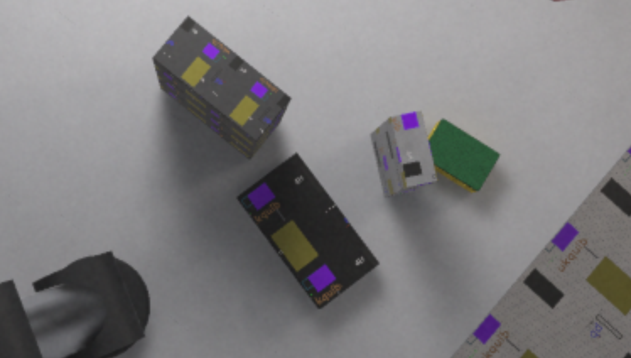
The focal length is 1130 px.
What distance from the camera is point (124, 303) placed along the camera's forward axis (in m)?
1.321

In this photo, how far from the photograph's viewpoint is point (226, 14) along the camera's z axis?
1521 millimetres

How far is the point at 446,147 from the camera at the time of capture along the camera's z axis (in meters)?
1.495

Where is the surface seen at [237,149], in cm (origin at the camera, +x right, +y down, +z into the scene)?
(-10.4, -3.9, 150.0)

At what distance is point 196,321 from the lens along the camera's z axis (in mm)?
1484

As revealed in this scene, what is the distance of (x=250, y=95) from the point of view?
4.243ft

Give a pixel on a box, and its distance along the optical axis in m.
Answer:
(404, 154), 1.349 m

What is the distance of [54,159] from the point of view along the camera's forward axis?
148.4 centimetres

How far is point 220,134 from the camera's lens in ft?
4.864

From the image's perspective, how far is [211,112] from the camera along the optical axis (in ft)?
4.403
